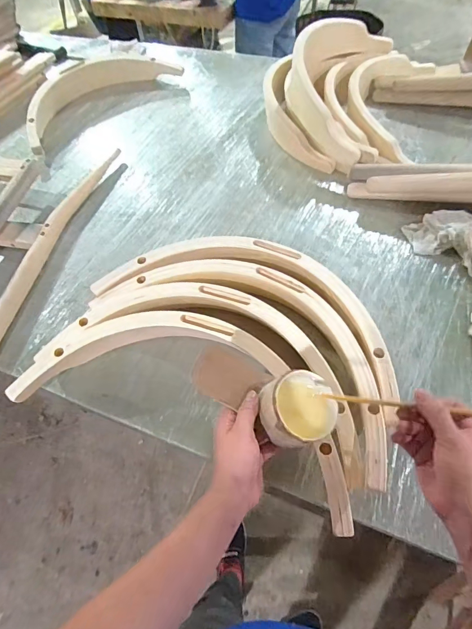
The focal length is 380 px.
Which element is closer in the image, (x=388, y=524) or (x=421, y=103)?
(x=388, y=524)

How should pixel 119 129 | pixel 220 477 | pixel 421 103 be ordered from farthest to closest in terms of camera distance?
pixel 119 129 > pixel 421 103 > pixel 220 477

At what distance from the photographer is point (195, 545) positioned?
0.35m

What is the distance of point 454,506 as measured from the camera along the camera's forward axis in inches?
13.24

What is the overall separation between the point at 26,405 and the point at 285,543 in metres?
1.08

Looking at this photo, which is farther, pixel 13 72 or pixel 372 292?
pixel 13 72

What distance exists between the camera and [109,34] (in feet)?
6.87

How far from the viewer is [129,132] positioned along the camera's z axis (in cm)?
105.7

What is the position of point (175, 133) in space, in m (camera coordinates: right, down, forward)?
(-0.164, -0.492, 1.024)

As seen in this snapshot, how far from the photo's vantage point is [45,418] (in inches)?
56.56

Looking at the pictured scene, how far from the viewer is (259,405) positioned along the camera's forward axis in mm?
433

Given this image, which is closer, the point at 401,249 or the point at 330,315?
the point at 330,315

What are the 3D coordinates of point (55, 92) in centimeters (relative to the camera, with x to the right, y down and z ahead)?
(-51.1, -62.9, 107.1)

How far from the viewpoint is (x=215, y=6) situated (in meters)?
1.56

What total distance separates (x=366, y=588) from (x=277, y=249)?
1.05 meters

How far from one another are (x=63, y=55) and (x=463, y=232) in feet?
4.64

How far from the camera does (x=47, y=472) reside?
132.2cm

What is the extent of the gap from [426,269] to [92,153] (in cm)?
87.8

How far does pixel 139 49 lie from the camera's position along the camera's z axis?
1300mm

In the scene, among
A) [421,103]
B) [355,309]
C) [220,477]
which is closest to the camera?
[220,477]

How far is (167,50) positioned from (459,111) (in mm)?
964

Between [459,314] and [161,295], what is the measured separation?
20.10 inches

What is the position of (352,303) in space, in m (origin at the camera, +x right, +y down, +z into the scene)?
(0.179, -0.017, 0.583)
